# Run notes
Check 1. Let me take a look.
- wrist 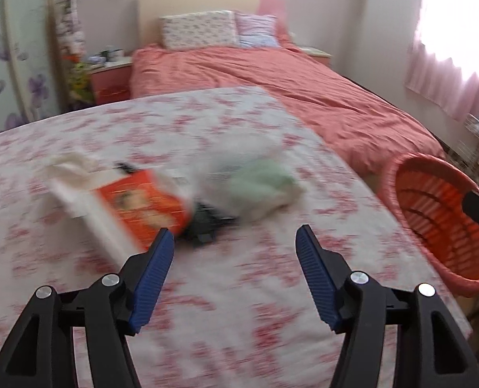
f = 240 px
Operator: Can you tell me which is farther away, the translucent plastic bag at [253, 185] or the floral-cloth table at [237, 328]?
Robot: The translucent plastic bag
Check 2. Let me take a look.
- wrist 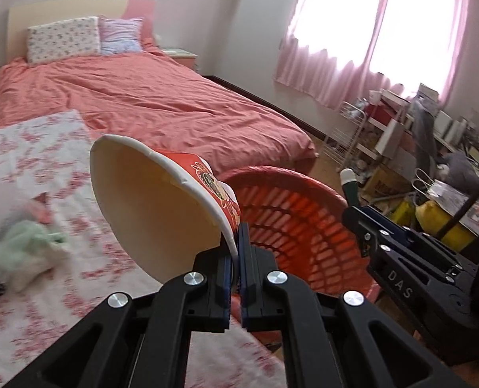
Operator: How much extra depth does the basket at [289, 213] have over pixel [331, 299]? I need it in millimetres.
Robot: 374mm
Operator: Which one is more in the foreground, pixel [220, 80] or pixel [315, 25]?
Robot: Pixel [315, 25]
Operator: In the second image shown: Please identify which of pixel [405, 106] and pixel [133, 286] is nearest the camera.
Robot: Pixel [133, 286]
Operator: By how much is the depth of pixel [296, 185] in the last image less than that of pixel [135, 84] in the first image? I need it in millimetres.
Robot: 936mm
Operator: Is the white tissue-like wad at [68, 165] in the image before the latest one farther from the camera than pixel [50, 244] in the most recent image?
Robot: Yes
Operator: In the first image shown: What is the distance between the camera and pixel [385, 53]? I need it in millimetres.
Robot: 2140mm
